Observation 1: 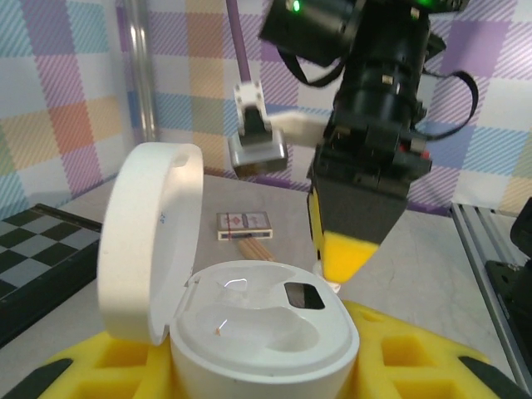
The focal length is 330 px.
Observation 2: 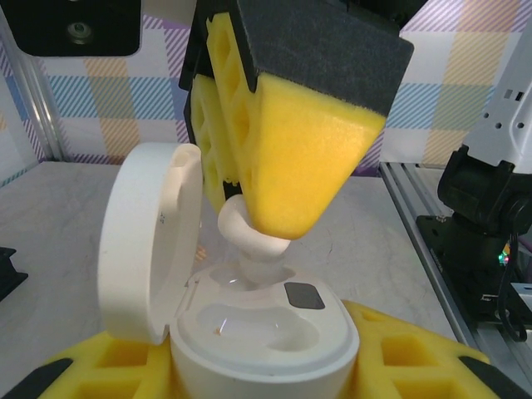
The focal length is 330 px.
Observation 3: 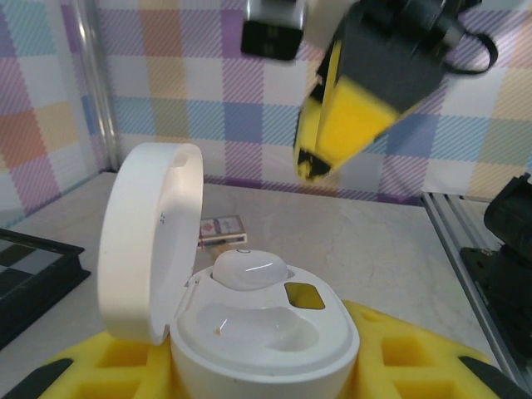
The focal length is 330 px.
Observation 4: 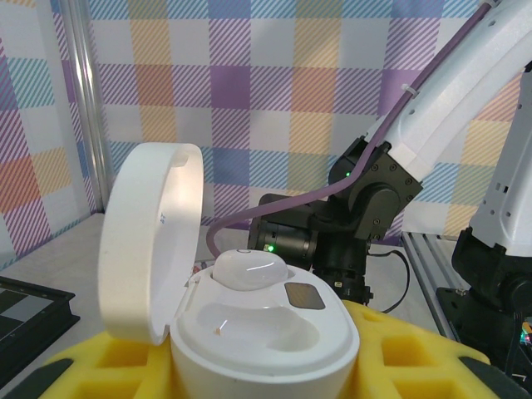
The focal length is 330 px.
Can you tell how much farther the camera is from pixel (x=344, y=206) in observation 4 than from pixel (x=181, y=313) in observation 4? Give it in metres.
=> 0.249 meters.
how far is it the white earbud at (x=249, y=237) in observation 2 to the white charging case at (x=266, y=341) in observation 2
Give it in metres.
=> 0.029 meters.
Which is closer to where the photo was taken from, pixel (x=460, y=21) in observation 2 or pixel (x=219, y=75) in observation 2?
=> Pixel (x=219, y=75) in observation 2.
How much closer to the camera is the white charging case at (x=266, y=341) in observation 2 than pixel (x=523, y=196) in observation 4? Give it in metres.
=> 0.271 meters.
